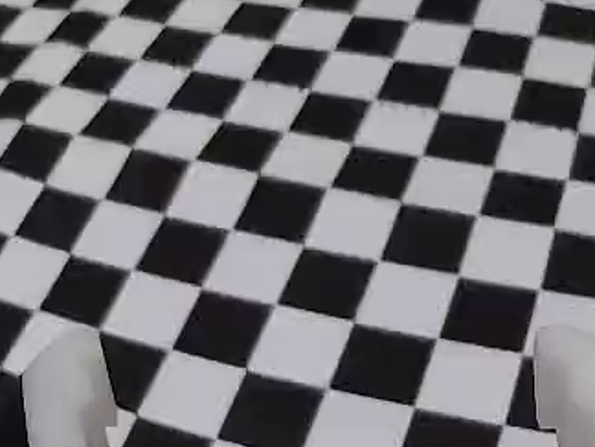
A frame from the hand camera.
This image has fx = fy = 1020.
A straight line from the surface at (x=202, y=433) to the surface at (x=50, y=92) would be 137 mm long.
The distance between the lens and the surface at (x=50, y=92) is 310 mm.
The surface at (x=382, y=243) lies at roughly 255 mm from the camera.
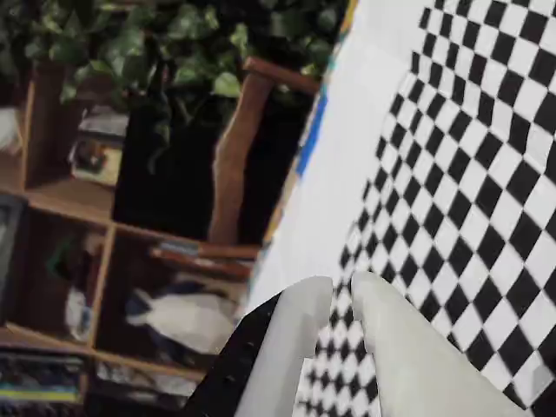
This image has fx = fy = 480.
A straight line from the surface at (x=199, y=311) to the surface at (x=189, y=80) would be 806 mm long.
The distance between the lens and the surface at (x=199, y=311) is 1484 mm.
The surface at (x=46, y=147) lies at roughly 1401 mm from the camera.
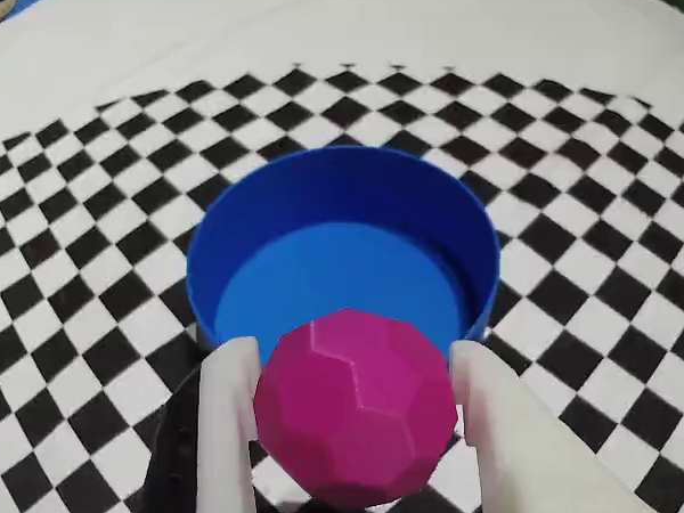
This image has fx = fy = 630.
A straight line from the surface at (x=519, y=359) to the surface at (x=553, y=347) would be 15 mm long.
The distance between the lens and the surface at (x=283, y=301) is 234 mm.
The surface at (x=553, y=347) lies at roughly 216 mm from the camera.
